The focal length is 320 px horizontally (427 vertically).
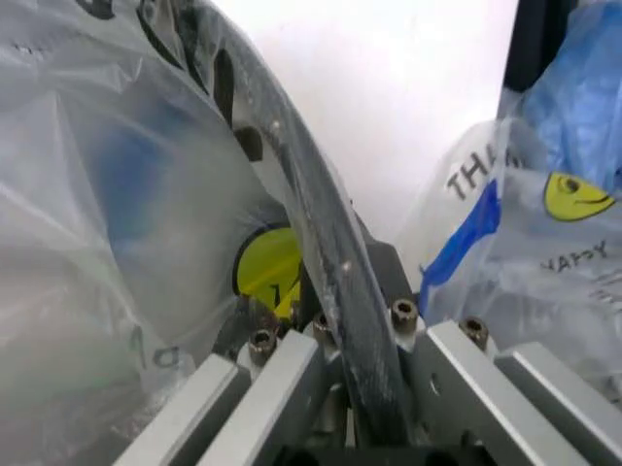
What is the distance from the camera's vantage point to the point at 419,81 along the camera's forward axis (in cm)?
37.9

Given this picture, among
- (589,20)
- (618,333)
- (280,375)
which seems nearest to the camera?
(280,375)

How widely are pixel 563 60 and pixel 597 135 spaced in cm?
11.8

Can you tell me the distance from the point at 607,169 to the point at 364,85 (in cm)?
44.2

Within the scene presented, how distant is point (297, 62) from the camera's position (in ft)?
1.167

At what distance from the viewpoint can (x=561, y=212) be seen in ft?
1.121

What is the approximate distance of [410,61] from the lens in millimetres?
369

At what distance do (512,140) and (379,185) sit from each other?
163 mm

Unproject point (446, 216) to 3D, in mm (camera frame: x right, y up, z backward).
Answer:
(183, 18, -415)

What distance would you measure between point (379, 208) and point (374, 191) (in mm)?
22

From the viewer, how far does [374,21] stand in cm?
34.7

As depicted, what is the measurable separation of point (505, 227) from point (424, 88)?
0.504 feet

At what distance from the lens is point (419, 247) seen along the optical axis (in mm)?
470

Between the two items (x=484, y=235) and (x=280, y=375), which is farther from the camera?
(x=484, y=235)

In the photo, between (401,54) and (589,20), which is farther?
(589,20)

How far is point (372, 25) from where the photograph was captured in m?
0.349

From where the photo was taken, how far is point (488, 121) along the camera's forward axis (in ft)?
1.342

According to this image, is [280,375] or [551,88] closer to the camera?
[280,375]

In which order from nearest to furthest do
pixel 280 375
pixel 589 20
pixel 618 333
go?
pixel 280 375, pixel 618 333, pixel 589 20

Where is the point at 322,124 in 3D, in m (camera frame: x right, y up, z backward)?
(0.018, 0.100, -0.387)

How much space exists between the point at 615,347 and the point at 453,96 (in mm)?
264

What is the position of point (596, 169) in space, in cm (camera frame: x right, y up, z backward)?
(46.9, 7.9, -50.7)

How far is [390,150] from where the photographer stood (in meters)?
0.411
